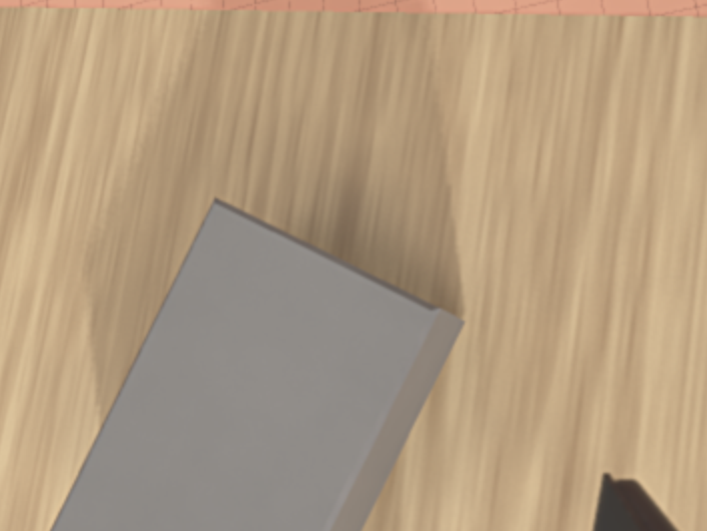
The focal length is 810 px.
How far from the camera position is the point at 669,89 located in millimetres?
222

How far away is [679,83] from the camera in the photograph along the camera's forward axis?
0.728 feet

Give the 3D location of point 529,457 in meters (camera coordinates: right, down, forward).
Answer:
(0.046, 0.050, 0.219)

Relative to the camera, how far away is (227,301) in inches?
7.72

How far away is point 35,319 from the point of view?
0.865 feet

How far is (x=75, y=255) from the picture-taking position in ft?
0.863

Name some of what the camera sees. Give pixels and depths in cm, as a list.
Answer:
- block [237, 467]: 19.0 cm

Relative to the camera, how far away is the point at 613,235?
0.726ft

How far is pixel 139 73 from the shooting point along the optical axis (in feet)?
0.873

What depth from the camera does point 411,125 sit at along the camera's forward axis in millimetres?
239

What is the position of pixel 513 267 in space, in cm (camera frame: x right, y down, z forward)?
(4.3, 0.0, 22.7)
